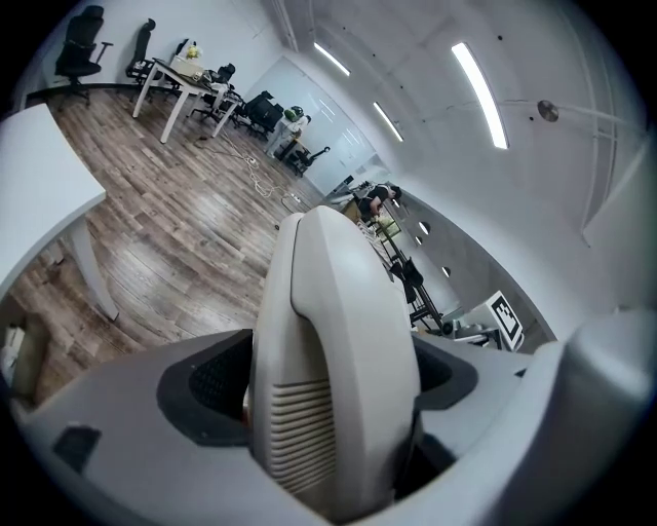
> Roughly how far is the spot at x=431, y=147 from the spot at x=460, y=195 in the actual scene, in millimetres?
About 1669mm
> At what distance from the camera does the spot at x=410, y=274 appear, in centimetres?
About 154.4cm
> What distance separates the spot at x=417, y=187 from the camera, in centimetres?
About 366.8cm
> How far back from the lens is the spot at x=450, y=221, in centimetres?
About 244.3cm
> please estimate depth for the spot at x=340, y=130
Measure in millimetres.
About 4076mm
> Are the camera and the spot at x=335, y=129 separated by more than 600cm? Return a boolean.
False
